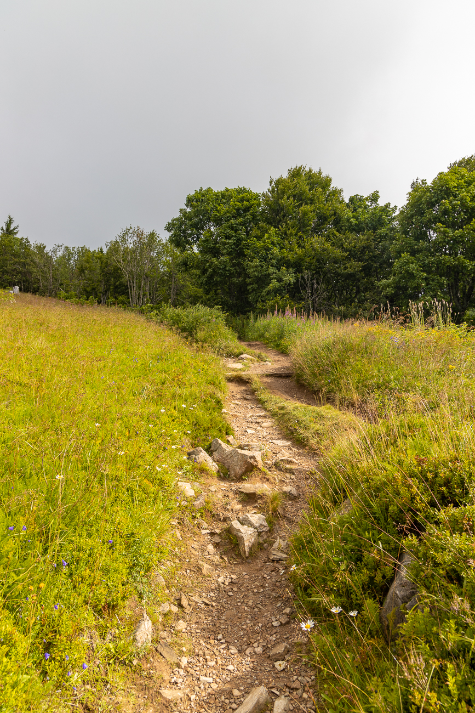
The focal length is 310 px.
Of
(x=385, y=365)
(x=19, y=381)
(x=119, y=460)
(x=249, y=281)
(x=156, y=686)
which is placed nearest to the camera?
(x=156, y=686)

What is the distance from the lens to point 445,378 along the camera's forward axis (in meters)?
5.36

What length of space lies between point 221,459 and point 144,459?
146 cm

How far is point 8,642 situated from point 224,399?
5565 millimetres

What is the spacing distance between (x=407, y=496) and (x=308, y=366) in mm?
6418

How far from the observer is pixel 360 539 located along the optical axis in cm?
252

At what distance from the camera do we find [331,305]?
2858 cm

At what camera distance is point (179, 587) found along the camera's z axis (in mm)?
2764

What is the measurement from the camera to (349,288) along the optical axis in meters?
29.1

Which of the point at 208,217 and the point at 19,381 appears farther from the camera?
the point at 208,217

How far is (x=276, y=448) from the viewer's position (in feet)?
17.3

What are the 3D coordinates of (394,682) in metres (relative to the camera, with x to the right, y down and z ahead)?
(0.83, 1.72, 1.64)

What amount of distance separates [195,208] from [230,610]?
27.1 m

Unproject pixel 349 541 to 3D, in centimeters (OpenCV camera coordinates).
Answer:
(92, 152, 254)

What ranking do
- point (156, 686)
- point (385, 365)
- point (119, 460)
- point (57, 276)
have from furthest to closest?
1. point (57, 276)
2. point (385, 365)
3. point (119, 460)
4. point (156, 686)

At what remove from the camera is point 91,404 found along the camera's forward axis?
4250 mm

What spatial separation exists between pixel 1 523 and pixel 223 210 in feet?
83.9

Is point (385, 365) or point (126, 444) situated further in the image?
point (385, 365)

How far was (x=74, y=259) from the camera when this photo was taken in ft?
166

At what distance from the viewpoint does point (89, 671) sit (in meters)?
1.84

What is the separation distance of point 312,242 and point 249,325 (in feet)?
38.4

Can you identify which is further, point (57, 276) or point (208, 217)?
point (57, 276)

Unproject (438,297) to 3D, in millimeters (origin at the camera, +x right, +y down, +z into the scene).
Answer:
(13953, -4098, 21516)
